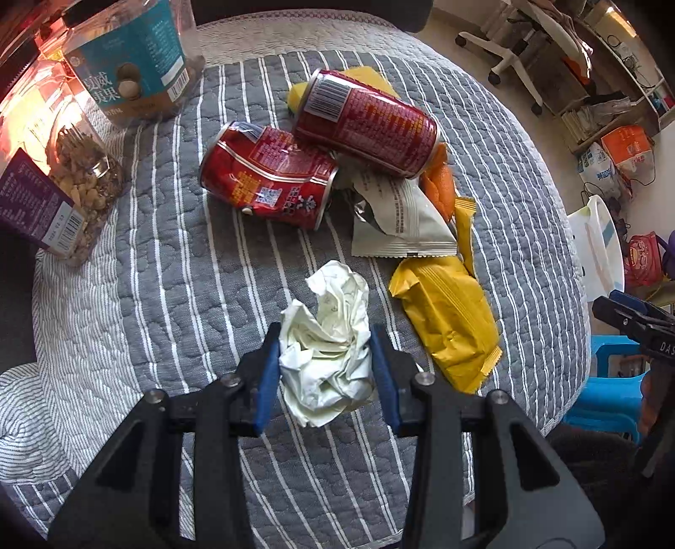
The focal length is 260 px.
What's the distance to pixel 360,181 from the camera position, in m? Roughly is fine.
About 0.16 m
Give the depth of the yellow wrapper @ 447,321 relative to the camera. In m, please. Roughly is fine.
About 0.16 m
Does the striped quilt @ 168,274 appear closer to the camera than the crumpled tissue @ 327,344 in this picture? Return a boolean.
False
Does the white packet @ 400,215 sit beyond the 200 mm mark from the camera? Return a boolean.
False
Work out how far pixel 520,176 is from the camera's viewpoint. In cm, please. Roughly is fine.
About 22 cm
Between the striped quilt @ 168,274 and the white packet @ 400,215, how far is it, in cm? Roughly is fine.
About 15 cm
